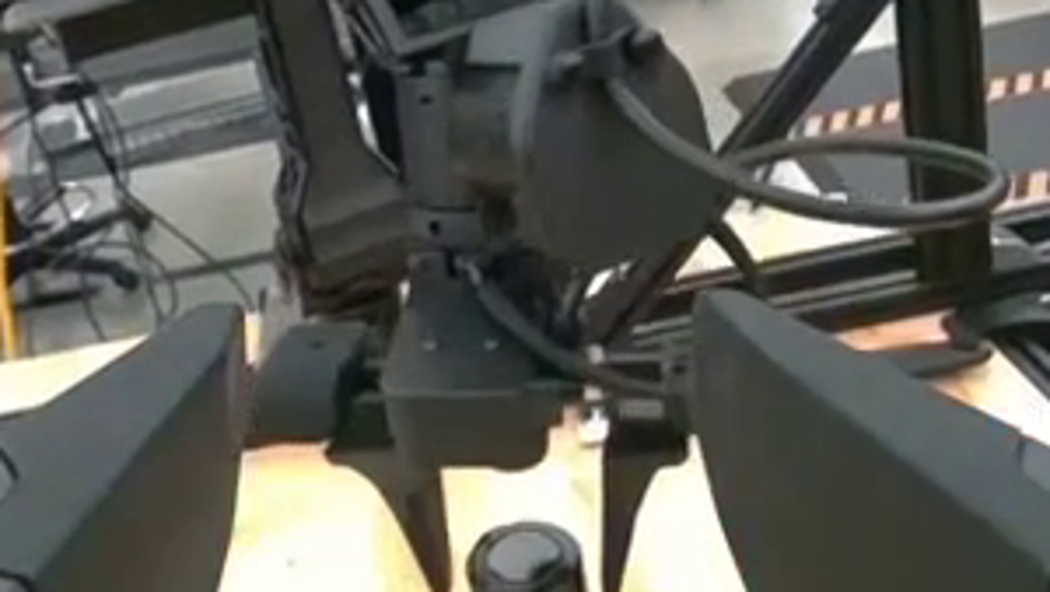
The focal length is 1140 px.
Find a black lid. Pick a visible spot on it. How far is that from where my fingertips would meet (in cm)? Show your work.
Where the fingertips would meet: at (484, 349), depth ≈ 11.0 cm
Black lid: at (523, 565), depth ≈ 41.6 cm
Ahead = object depth - fingertip depth = 41.6 - 11.0 = 30.6 cm
Right of the fingertips ≈ 4.3 cm
Down from the fingertips ≈ 13.3 cm
Total distance = √(ahead² + right² + down²) = √(30.6² + 4.3² + 13.3²) = 33.6 cm
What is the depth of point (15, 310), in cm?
292.6
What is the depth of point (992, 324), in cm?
65.7
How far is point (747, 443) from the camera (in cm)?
9.4
